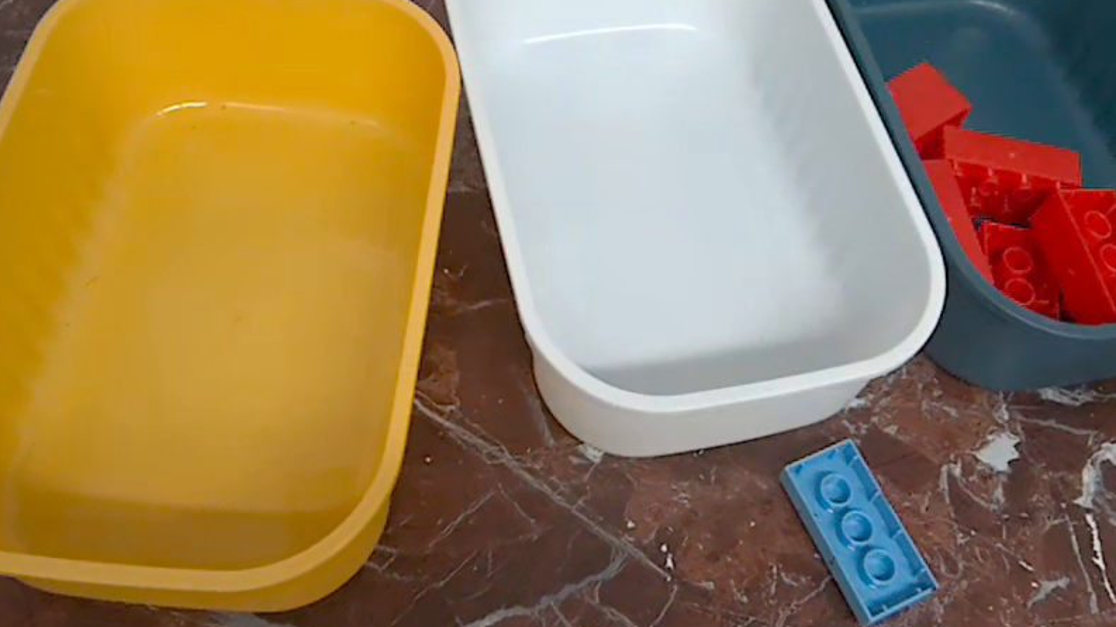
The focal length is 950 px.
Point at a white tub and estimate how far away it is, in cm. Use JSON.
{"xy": [725, 267], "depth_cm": 42.5}
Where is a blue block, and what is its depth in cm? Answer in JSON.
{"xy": [846, 513], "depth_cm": 37.0}
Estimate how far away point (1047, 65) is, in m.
0.50
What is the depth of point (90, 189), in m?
0.40
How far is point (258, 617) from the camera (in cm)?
34.0
